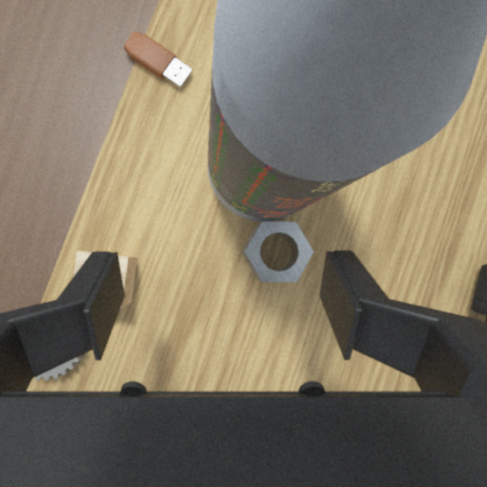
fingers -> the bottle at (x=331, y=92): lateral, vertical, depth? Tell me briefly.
Roughly 2.1cm to the right, 6.0cm up and 2.3cm back.
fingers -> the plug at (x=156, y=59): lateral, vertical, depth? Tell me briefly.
Roughly 3.7cm to the left, 6.0cm up and 12.8cm forward.
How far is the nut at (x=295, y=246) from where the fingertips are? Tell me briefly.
Roughly 8.6cm.
